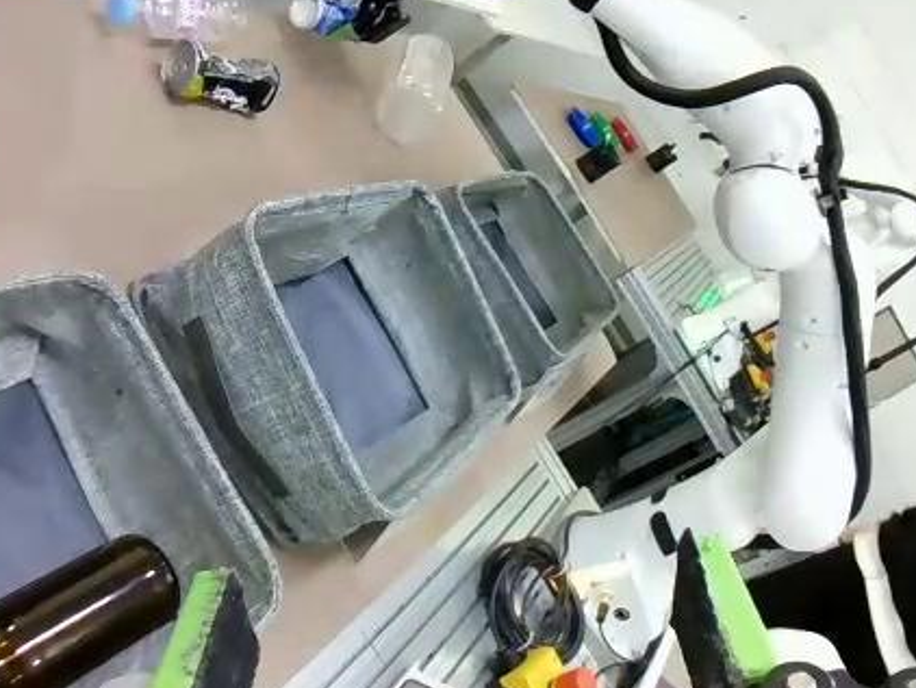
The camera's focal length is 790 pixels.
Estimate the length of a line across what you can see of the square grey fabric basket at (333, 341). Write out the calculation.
Real size ≈ 22.6 cm
Edge pixels: (259, 207), (424, 495)
Size in the image = √((424 − 259)² + (495 − 207)²) = 332 px
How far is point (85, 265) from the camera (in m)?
0.510
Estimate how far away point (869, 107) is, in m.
2.686
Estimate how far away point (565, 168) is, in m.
1.924
